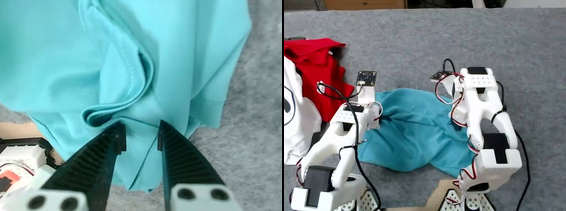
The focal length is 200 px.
Is the spot at (75, 180) or the teal shirt located at (66, 52) the nearer one?

The spot at (75, 180)

what's the real distance the spot at (217, 118) to the teal shirt located at (66, 52)

Around 0.107 metres

Compute the depth of the spot at (256, 6) in camera coordinates.

Around 0.098 metres

Depth of the spot at (171, 70) from the viewer?

Around 0.117 metres

camera to the spot at (267, 128) distance pls

Around 0.140 metres

